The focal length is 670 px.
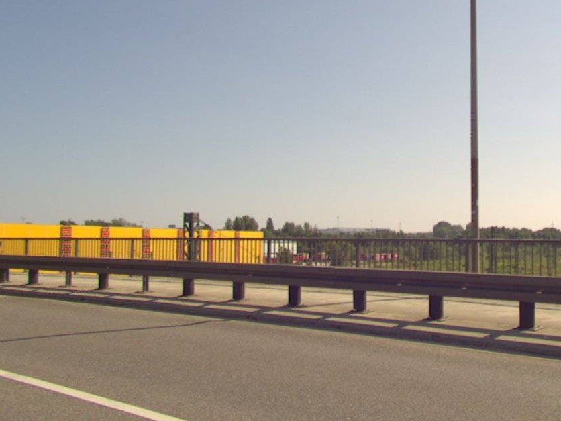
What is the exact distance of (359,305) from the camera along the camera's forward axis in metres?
9.49

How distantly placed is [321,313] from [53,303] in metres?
6.02

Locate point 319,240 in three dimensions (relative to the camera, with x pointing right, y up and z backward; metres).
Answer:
(0.84, -0.60, -13.79)

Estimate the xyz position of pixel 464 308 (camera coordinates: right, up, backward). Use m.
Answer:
(2.80, -1.46, -9.88)

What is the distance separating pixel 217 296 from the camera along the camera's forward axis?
42.6ft

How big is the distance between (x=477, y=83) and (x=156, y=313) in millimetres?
6734

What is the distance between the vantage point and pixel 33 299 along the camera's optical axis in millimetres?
14397

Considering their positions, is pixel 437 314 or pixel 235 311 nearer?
pixel 437 314

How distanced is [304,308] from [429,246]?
2824mm

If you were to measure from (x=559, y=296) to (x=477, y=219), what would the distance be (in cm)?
451

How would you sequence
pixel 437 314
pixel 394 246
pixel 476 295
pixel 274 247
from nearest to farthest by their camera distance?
pixel 476 295 → pixel 437 314 → pixel 394 246 → pixel 274 247

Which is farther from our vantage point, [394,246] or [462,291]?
[394,246]

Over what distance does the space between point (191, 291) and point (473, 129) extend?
5.82 meters

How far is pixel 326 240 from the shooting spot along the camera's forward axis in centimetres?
1364

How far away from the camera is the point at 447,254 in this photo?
11.6 m

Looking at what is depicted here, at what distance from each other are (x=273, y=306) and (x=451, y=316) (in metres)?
3.17

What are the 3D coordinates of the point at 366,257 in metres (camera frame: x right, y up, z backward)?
(1.69, -0.89, -12.96)

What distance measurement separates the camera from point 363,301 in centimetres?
951

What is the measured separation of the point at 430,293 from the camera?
27.4 ft

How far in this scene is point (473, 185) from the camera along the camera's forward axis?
11630 mm

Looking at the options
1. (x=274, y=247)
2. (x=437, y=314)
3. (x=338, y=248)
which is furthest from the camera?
(x=274, y=247)

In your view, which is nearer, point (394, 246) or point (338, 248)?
point (394, 246)

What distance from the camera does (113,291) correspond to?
14.3 m
